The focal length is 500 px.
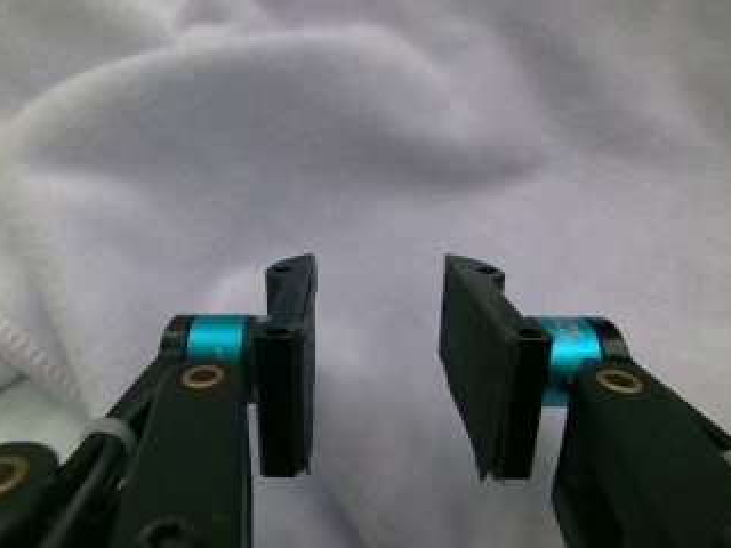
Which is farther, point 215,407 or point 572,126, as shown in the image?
point 572,126

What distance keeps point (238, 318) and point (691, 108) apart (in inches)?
5.89

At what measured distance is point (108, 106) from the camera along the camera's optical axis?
116mm

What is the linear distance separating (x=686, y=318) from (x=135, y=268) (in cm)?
13.5

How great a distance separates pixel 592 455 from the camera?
6.3cm

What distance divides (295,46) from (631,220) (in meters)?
0.102

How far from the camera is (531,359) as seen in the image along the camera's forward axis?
74mm

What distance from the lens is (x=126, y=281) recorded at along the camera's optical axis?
10.7cm

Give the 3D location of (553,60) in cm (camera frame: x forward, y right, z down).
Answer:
(15.9, 5.9, -6.7)

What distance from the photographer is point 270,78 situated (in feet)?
0.429

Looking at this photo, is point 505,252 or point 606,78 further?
point 606,78

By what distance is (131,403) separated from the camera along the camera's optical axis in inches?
2.66

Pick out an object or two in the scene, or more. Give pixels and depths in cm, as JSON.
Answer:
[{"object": "lilac garment", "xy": [485, 160], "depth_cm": 14.0}]

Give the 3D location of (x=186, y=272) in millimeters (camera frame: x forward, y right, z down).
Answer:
(114, -42, 0)

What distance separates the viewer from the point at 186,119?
0.405ft

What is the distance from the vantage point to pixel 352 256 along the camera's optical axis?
0.124 metres

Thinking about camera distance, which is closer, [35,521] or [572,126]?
[35,521]

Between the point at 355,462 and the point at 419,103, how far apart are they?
9.6 centimetres
